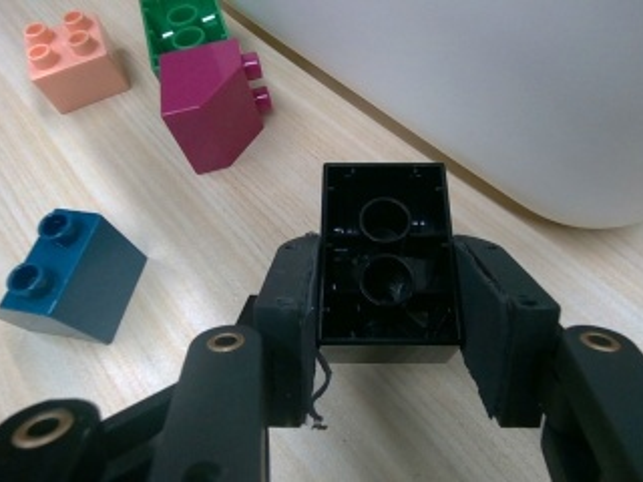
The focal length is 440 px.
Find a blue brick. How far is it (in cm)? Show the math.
Pixel: (73, 282)
Opposite edges: (27, 257), (127, 300)
Size in pixels = sqrt((127 - 27)**2 + (300 - 257)**2) = 109 px
Real size ~ 3.1 cm
Depth = focal length * real size / size in pixels = 440 * 3.1 / 109 = 12.5 cm
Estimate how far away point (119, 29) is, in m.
0.215
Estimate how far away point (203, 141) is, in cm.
15.4
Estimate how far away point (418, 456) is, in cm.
11.6
